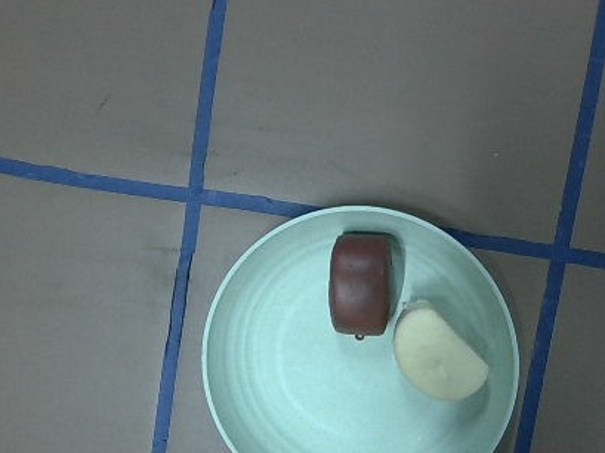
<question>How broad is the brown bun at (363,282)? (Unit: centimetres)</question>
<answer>4.1 cm</answer>
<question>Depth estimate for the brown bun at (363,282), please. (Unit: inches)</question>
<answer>16.2 in</answer>
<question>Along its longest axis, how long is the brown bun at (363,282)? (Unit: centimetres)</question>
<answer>6.5 cm</answer>
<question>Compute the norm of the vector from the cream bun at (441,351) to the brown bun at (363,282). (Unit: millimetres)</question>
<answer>63 mm</answer>
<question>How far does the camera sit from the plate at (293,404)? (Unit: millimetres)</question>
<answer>461 mm</answer>
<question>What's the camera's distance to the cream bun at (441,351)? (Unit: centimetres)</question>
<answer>41.2 cm</answer>
